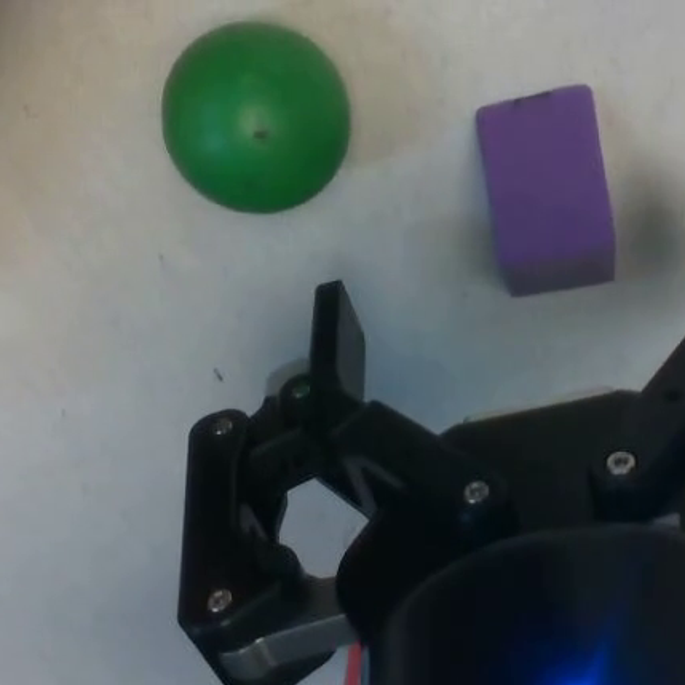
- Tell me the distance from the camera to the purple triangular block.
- Approximately 23.7 centimetres
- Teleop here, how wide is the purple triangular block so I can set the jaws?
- Approximately 2.8 centimetres
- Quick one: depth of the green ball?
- Approximately 21.5 centimetres
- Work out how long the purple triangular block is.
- Approximately 5.2 centimetres
